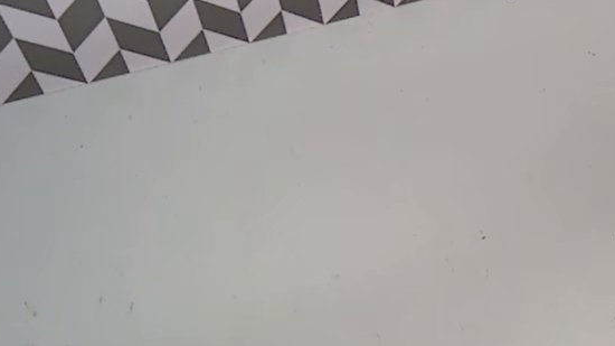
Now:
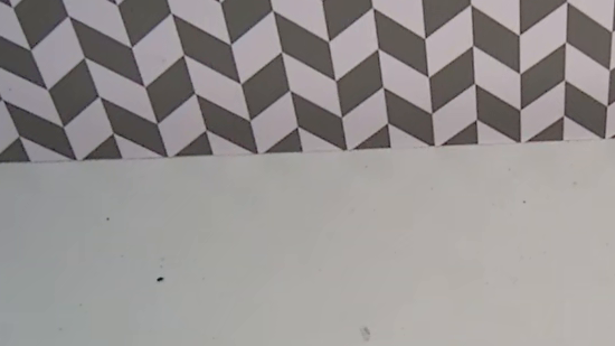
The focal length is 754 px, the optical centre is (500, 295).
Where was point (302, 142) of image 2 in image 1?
out of view
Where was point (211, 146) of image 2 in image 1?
out of view
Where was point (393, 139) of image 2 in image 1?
out of view
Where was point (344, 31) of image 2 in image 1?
out of view
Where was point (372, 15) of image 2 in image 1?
out of view
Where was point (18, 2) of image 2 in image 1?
out of view
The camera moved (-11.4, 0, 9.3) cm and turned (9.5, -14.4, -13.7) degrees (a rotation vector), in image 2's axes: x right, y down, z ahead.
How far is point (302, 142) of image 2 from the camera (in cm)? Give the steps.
In image 1: out of view, so can't triangulate
Estimated depth ≈ 41.4 cm
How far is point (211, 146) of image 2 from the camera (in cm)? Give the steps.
In image 1: out of view, so can't triangulate
Estimated depth ≈ 41.0 cm
